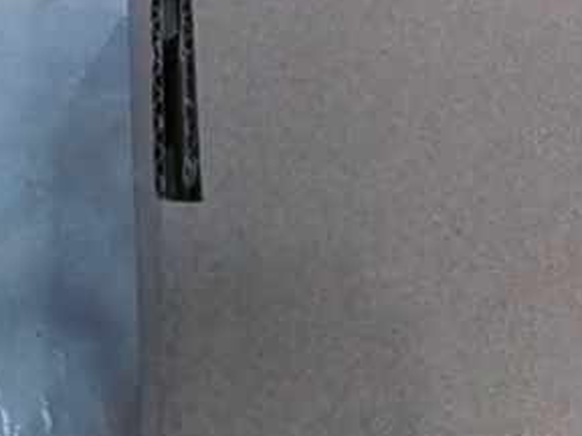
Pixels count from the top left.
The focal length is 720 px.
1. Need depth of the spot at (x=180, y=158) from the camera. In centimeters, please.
8.3cm.
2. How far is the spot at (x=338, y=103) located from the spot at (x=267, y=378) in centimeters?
3.6cm.
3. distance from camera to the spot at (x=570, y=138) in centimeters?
10.1cm.
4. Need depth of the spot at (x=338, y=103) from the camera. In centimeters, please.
9.1cm.
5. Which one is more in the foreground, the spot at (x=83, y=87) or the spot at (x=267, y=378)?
The spot at (x=267, y=378).
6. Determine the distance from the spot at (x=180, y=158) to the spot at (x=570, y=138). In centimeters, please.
5.8cm.
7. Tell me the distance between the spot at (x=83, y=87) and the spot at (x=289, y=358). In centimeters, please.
8.3cm.
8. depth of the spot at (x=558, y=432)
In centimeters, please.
8.6cm.
